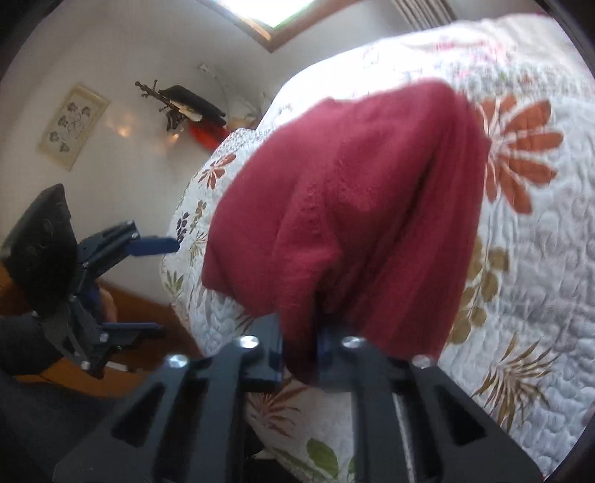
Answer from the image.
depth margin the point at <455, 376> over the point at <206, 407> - 0.09m
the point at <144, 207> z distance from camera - 2.12m
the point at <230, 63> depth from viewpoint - 1.98m
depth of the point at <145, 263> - 2.03m
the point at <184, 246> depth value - 0.57m
